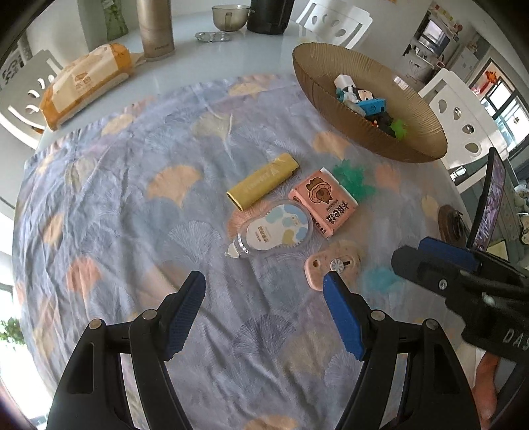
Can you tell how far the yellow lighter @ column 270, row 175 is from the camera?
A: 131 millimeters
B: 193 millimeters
B: 193 millimeters
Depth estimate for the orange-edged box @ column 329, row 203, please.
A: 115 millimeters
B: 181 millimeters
B: 181 millimeters
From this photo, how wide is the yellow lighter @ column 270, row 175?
23 millimeters
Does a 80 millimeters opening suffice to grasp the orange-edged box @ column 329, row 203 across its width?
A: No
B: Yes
B: Yes
